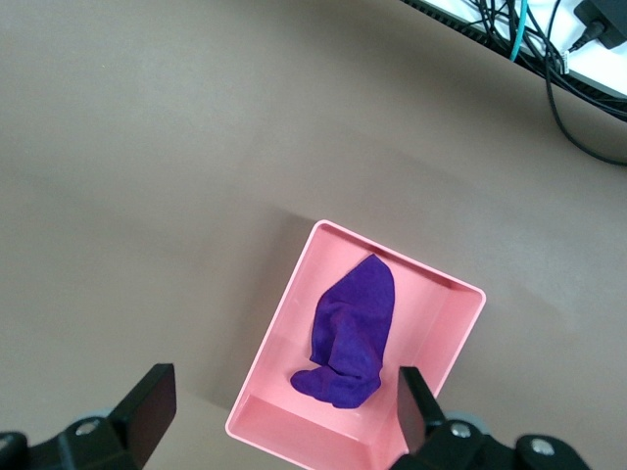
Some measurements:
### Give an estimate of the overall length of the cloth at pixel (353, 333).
Around 21.9 cm.

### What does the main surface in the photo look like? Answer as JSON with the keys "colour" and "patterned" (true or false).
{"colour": "beige-grey", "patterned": false}

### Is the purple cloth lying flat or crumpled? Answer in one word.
Crumpled

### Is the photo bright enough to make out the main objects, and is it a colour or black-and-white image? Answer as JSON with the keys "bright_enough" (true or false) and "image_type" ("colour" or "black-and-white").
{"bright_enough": true, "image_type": "colour"}

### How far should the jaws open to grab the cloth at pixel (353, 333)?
Around 11.6 cm.

